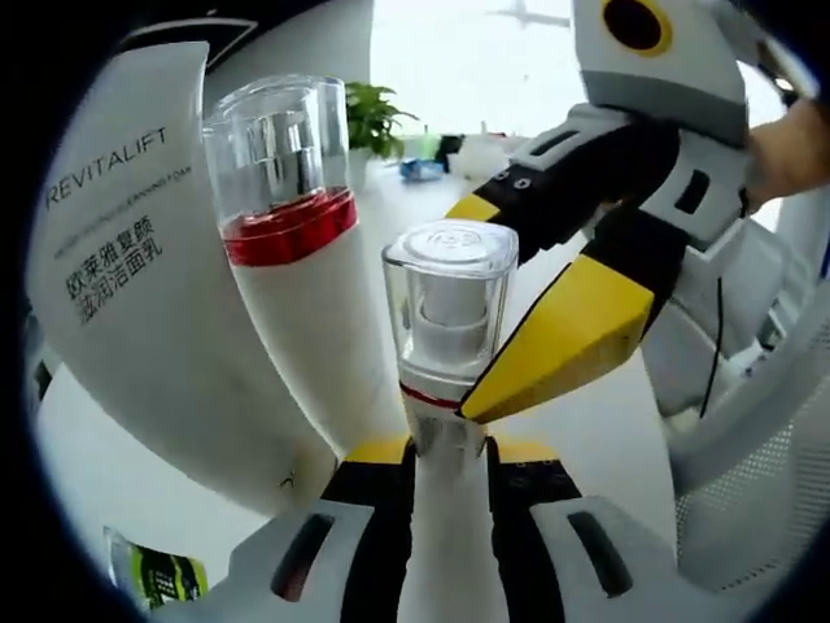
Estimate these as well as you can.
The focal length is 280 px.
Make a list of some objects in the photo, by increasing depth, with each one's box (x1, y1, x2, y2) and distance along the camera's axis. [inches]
1. green potted plant: [346, 82, 418, 191]; 22.7 in
2. blue plastic package: [399, 158, 444, 182]; 30.2 in

